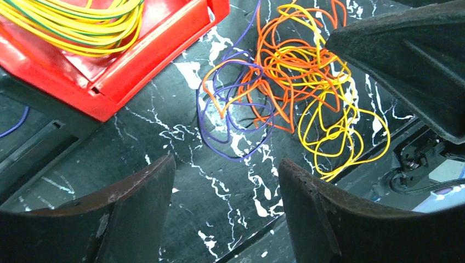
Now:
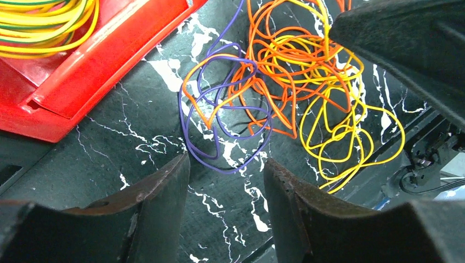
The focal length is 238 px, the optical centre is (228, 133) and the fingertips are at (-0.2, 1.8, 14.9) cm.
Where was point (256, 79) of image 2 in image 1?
[261, 80]
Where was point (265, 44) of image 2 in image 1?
[271, 53]
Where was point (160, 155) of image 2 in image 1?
[179, 141]
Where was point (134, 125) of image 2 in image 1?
[159, 115]
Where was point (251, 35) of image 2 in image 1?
[259, 45]
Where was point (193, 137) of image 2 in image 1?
[207, 128]
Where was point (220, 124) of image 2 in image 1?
[230, 118]
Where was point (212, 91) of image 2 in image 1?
[224, 90]
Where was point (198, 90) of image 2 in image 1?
[213, 89]
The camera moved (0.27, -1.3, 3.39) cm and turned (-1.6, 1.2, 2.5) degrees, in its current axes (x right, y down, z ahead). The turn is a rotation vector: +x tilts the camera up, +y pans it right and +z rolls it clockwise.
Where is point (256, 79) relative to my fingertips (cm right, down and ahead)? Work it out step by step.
In image 1: (261, 80)
Lens distortion: small
With the camera's turn undone = (261, 80) rotated by (1.6, -1.2, -2.5) degrees = (254, 72)
Parallax in y = 72 - 79 = -7 px, too small to triangulate
Depth ~ 18.4 cm
Right of the camera = (x - centre x) * depth / focal length = (256 - 228) * 18.4 / 238 = 2.2 cm
Down from the camera = (y - centre y) * depth / focal length = (79 - 133) * 18.4 / 238 = -4.2 cm
Offset = (right, down, depth) - fingertips = (2.2, -4.2, 18.4) - (-0.2, 1.8, 14.9) = (2.4, -6.0, 3.5) cm
Between the fingers? no
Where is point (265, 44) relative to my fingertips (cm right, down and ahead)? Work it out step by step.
In image 1: (271, 53)
Lens distortion: small
With the camera's turn undone = (271, 53) rotated by (1.6, -1.2, -2.5) degrees = (263, 44)
Parallax in x = 263 - 265 = -2 px, too small to triangulate
Depth ~ 17.2 cm
Right of the camera = (x - centre x) * depth / focal length = (265 - 228) * 17.2 / 238 = 2.7 cm
Down from the camera = (y - centre y) * depth / focal length = (44 - 133) * 17.2 / 238 = -6.4 cm
Offset = (right, down, depth) - fingertips = (2.7, -6.4, 17.2) - (-0.2, 1.8, 14.9) = (2.9, -8.2, 2.3) cm
Between the fingers? no
